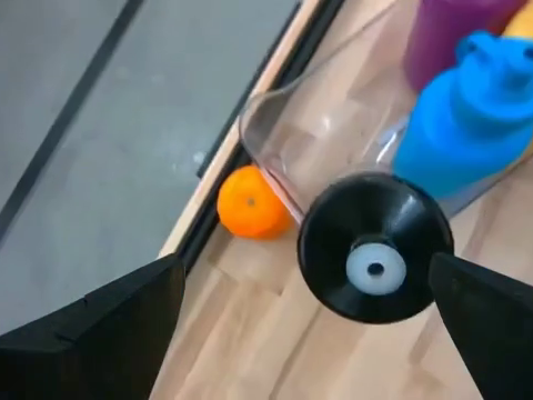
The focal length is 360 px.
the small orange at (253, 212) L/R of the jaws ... left
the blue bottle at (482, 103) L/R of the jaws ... right
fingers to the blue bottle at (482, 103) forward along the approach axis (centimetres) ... 8.9
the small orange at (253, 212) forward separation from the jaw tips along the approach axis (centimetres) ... 20.9
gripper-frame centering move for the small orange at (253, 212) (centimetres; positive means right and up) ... (-3.3, -6.5)
